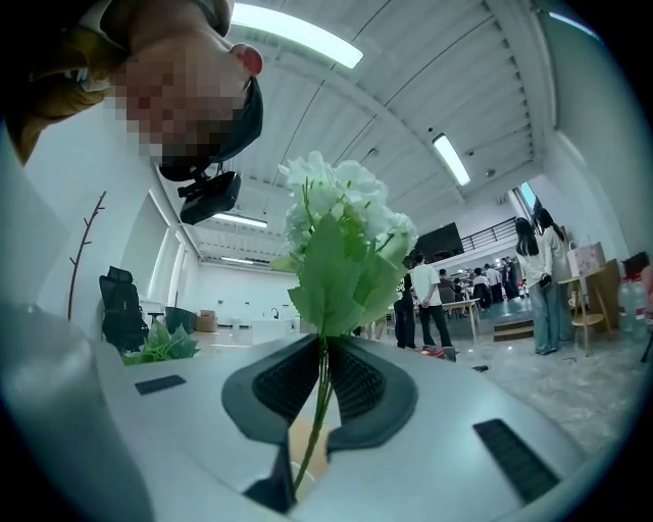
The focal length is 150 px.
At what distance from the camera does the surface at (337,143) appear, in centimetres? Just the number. 183.9
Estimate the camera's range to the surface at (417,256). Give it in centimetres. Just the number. 244.8
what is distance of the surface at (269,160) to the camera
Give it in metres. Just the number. 2.054
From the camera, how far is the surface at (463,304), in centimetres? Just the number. 214.3
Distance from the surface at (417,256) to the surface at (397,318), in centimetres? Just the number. 116.0
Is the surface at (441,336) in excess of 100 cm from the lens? yes
